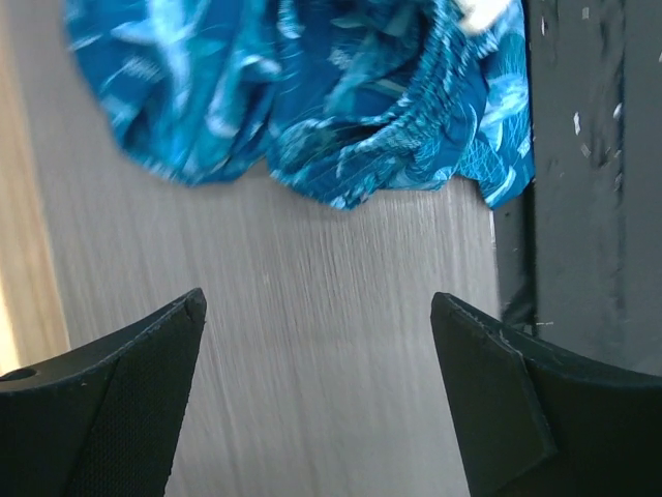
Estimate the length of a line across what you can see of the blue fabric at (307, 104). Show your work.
True size ~ 27.1 cm
Edges: (100, 104), (528, 104)
Size in pixels = 528 - 100 = 428 px
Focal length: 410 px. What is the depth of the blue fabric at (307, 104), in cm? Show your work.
Depth = focal length * true size / size in pixels = 410 * 27.1 / 428 = 26.0 cm
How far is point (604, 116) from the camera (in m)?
0.28
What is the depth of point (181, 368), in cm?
12.3
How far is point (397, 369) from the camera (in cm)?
32.3
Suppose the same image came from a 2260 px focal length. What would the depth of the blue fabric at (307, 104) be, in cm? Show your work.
Depth = focal length * true size / size in pixels = 2260 * 27.1 / 428 = 143.1 cm
